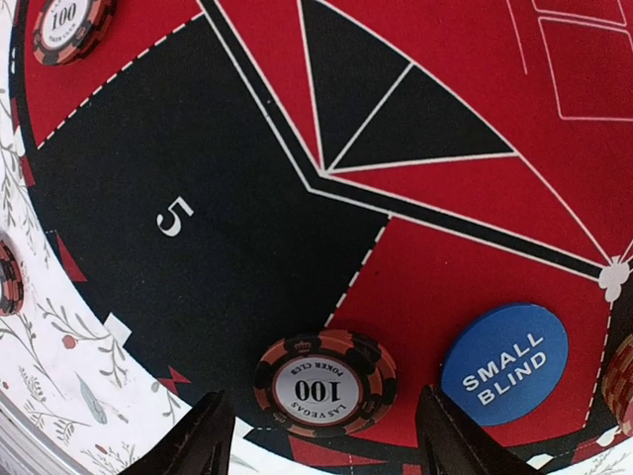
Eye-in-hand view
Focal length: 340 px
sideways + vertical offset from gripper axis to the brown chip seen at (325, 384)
0.0 inches right, 0.3 inches up.

